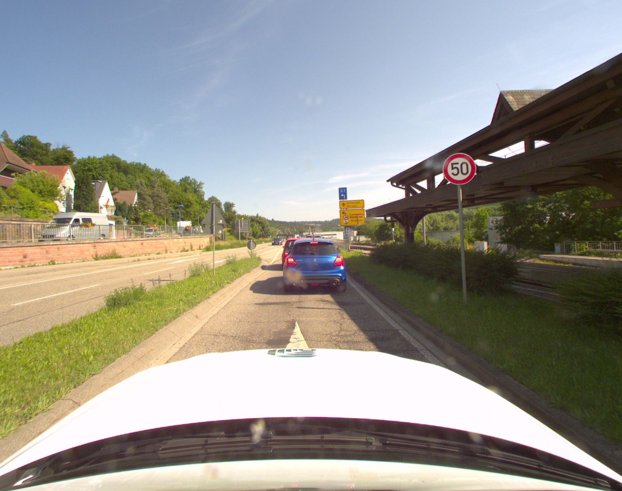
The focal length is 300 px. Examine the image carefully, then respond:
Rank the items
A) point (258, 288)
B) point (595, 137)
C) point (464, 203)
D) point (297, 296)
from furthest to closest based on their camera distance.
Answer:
point (464, 203)
point (258, 288)
point (297, 296)
point (595, 137)

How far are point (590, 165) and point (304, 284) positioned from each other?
6295 millimetres

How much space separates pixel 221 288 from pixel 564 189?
1006 centimetres

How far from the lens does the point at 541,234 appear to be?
33421 millimetres

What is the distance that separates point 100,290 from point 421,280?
376 inches

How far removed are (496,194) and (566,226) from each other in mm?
22989

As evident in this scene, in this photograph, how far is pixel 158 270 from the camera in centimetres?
1406

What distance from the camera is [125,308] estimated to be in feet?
18.2

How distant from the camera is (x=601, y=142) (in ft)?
15.7

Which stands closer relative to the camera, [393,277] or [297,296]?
[297,296]

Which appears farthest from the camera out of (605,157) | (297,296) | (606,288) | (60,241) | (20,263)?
(60,241)

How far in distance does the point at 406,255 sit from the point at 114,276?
11.8 metres

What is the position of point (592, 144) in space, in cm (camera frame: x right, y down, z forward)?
(427, -154, 489)

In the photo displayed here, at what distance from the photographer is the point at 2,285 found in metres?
9.58

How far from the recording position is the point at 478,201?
38.9ft

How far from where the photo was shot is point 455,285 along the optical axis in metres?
7.86

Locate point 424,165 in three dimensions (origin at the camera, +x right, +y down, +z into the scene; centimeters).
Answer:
(463, -326, 1269)

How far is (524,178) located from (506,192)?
9.10ft

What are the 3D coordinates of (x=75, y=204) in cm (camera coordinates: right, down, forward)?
(-4282, -739, 5078)

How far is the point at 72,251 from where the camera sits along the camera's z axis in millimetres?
17408

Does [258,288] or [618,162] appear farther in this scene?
[258,288]

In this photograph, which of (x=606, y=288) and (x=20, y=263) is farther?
(x=20, y=263)

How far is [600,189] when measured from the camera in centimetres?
673
